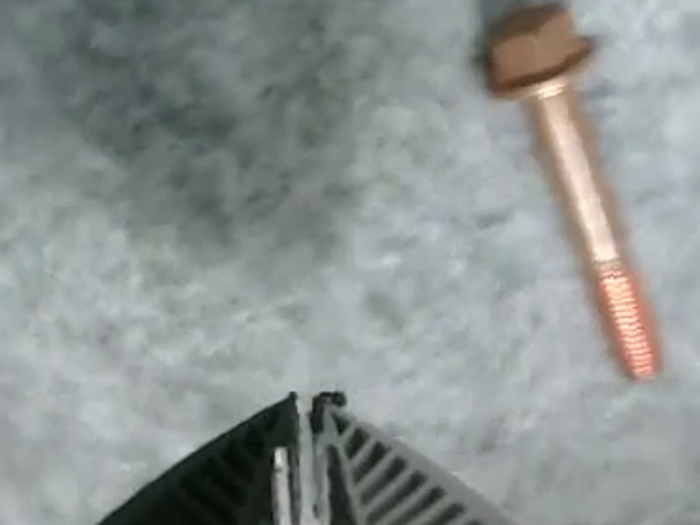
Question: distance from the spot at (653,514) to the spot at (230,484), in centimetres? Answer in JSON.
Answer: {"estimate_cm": 11.3}

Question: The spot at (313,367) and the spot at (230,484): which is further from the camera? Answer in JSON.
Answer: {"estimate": "spot at (313,367)"}

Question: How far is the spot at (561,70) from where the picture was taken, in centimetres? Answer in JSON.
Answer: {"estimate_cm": 14.3}

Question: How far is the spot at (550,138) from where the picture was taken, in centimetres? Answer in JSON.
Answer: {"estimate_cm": 15.2}

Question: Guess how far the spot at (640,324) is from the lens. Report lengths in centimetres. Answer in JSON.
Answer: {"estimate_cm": 16.9}

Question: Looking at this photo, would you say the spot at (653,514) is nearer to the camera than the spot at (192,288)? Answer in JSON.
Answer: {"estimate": false}

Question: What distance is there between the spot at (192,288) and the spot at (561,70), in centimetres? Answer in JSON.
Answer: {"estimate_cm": 7.1}

